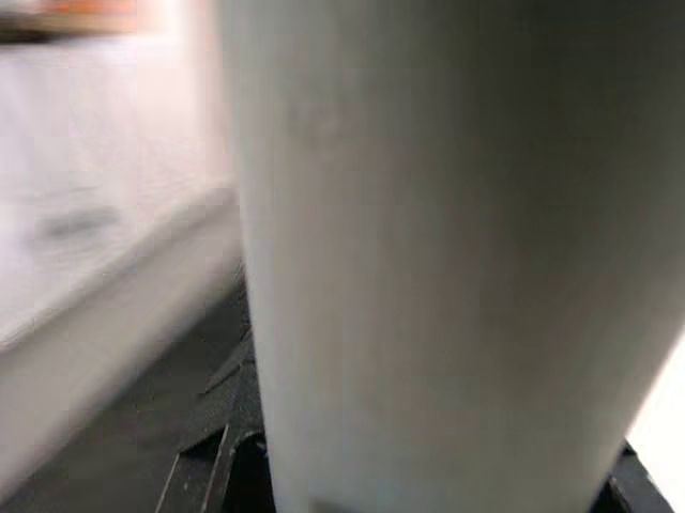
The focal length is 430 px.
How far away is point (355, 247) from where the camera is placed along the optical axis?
4.8 cm

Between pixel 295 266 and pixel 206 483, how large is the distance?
0.033 metres

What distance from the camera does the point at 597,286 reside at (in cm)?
4.6

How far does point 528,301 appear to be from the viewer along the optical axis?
0.047 m

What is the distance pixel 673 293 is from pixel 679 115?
2.1 cm

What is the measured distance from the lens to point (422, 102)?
40 millimetres

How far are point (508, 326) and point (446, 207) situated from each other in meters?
0.016

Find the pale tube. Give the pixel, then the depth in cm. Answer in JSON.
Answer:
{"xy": [450, 258], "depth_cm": 4.5}

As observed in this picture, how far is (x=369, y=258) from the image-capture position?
4.8 cm

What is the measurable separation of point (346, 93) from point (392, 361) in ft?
0.102

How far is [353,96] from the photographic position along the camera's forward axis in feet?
0.135

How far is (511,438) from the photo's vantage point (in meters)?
0.056

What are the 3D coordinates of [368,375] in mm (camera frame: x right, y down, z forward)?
(3, 16, 54)

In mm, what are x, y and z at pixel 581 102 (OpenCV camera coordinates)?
(21, -13, 38)

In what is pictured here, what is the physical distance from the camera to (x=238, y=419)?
0.064m
